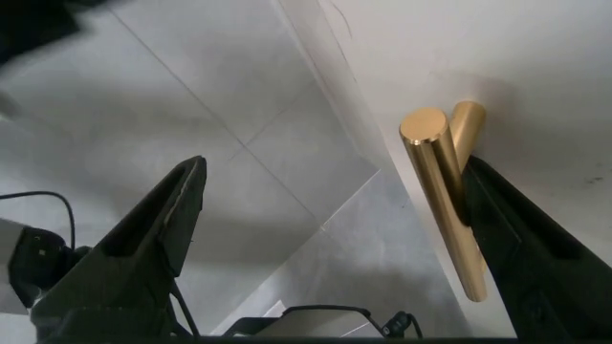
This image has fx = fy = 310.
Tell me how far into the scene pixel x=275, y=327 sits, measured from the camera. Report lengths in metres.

Approx. 0.622 m

